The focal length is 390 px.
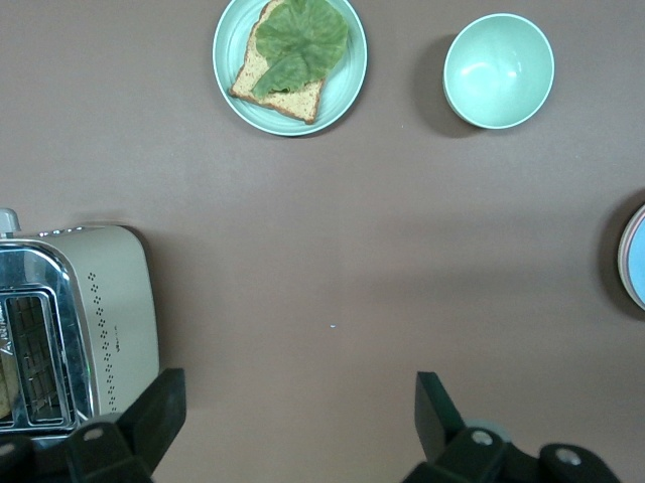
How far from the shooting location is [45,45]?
52.1 centimetres

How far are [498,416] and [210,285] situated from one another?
480 millimetres

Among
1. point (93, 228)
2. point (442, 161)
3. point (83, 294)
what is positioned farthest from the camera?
point (442, 161)

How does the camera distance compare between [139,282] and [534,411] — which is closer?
[139,282]

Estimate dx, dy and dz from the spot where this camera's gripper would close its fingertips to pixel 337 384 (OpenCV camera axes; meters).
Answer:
(0.028, 0.148, 0.424)

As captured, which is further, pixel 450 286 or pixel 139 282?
pixel 450 286

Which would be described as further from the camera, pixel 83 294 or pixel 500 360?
pixel 500 360

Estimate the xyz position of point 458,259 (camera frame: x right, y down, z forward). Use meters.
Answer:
(0.190, 0.019, 0.561)

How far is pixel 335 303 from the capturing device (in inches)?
22.41

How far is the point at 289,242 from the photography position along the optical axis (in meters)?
0.557

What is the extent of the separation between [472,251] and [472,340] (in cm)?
13.5

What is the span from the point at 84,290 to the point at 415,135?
0.446 m

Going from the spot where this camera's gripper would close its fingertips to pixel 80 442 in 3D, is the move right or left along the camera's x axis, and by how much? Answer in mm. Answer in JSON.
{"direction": "left", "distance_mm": 55}

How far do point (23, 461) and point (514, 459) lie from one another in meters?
0.126

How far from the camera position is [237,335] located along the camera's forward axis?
578mm

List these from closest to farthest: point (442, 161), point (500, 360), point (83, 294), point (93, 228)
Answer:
1. point (83, 294)
2. point (93, 228)
3. point (442, 161)
4. point (500, 360)

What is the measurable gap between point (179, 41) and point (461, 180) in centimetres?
42.7

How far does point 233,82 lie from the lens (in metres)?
0.516

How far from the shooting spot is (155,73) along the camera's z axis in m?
0.526

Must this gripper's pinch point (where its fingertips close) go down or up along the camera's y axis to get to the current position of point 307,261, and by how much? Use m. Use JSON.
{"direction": "up", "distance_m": 0.040}

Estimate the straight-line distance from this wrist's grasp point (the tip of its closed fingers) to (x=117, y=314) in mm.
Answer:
380

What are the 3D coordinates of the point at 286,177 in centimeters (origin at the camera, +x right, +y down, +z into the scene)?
(-5.4, -9.5, 54.5)

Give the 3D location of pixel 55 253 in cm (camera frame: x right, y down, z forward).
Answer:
(-27.5, 0.7, 39.4)

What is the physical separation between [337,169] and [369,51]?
162 mm

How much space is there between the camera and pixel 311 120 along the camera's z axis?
0.514m

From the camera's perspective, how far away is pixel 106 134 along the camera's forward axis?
538mm

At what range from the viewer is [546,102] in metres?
0.530
